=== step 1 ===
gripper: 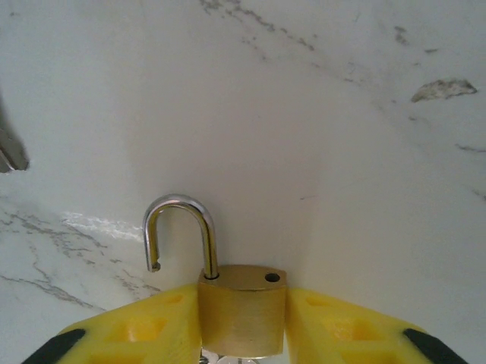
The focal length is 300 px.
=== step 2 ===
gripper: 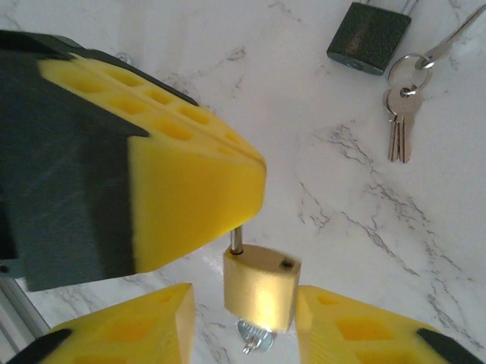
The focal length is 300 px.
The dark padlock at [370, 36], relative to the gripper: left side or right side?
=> right
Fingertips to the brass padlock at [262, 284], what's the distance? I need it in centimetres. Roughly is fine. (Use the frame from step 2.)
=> 1
